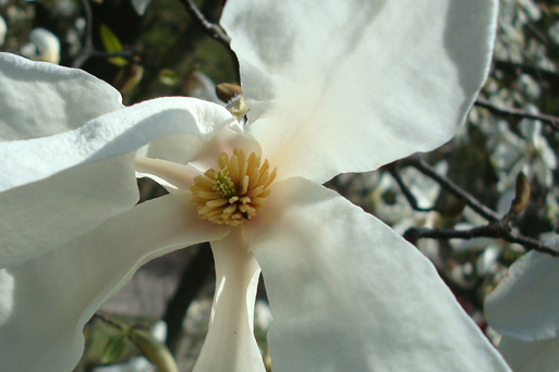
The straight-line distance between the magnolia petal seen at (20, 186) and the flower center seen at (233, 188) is five centimetres.
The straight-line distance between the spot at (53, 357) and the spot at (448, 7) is ten centimetres.
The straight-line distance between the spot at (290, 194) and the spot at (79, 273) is four centimetres.
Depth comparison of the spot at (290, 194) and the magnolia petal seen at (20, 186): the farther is the spot at (290, 194).
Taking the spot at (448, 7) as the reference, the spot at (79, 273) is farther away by three centimetres.
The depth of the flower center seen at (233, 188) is eighteen centimetres.
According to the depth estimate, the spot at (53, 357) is eighteen centimetres from the camera.
